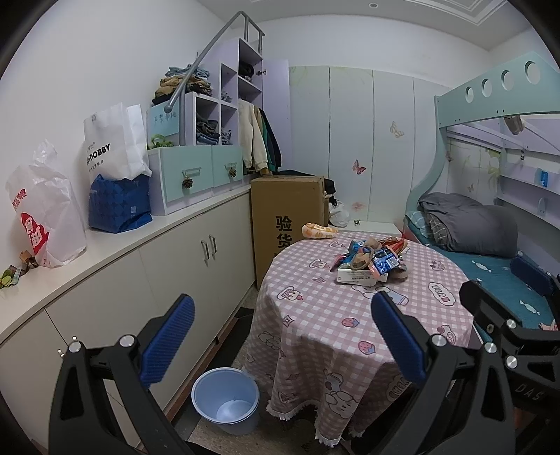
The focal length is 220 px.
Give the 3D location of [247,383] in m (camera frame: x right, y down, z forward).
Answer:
(-0.130, 0.572, 0.672)

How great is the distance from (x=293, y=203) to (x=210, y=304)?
771 millimetres

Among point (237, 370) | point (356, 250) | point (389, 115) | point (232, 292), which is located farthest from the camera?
point (389, 115)

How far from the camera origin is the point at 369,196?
1874 millimetres

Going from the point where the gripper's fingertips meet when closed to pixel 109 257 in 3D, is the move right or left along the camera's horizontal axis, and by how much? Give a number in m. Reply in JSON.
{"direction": "left", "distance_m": 0.496}

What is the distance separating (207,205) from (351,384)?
0.933m

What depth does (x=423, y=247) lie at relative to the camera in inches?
25.14

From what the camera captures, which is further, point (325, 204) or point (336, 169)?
point (336, 169)

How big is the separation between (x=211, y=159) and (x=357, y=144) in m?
1.302

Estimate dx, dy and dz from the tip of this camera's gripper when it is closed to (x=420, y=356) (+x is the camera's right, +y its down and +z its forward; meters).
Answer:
(0.053, 0.012, -0.071)

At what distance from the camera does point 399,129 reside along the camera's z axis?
1574mm

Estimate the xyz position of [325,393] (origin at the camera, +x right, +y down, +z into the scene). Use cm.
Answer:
(8.6, 31.7, 33.5)

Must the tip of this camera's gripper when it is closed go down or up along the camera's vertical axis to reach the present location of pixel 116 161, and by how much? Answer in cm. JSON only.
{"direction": "up", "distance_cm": 30.6}

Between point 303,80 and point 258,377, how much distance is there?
7.206ft

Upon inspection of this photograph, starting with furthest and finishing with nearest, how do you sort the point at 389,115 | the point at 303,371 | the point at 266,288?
the point at 389,115 → the point at 266,288 → the point at 303,371

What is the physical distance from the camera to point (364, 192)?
187.4 centimetres

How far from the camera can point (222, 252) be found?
1.137 meters

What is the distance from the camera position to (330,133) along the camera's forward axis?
1.764m

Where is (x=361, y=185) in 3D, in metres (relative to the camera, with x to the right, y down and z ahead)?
(0.733, -0.451, 1.859)

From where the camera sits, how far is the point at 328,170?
74.20 inches

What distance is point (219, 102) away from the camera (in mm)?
1099

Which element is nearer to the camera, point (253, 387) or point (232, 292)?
point (253, 387)

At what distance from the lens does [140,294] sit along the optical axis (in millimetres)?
593

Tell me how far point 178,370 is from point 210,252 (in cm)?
60.9

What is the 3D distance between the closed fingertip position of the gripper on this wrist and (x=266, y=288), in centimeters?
36.3

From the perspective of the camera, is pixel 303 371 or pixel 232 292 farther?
pixel 232 292

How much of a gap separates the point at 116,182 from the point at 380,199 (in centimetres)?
198.8
